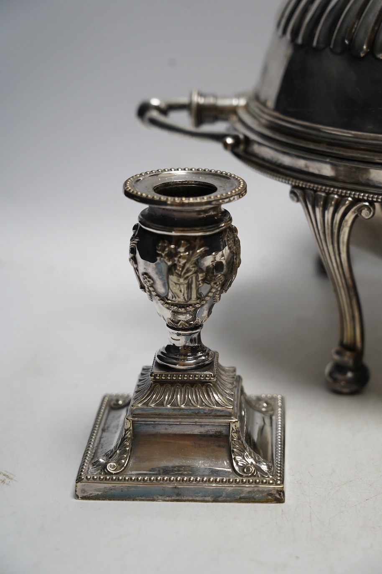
Query: The silver plated candlestick located at 186,375 less wide than 20 cm? Reply YES or NO.
Result: YES
Query: Does the fluted leg located at 342,280 or the beaded rim located at 184,201 sit farther from the camera?
Result: fluted leg
Query: Grasp planning: width of the urn-shaped candle socket located at 184,253 (cm)? Digits only.
Result: 4.4
Query: Identify the larger of the silver plated candlestick located at 186,375 and the fluted leg located at 342,280.
Result: silver plated candlestick
Query: how big is the candlestick square base located at 186,444 lengthwise
Give it in cm. Digits only.
Result: 8.3
